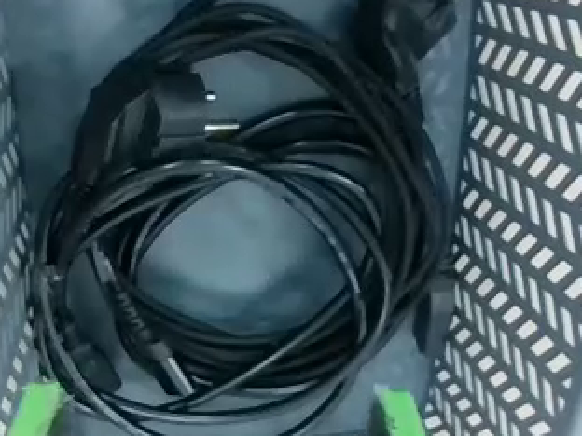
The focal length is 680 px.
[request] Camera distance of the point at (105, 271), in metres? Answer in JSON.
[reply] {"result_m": 0.293}
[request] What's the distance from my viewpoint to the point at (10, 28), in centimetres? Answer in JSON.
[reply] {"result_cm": 27.7}
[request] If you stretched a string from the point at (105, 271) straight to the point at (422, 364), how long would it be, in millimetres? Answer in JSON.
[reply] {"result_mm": 182}
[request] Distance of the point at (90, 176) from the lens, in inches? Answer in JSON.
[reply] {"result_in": 10.6}
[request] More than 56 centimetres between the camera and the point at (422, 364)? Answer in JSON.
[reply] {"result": false}
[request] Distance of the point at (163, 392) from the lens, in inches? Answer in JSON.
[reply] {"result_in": 13.5}
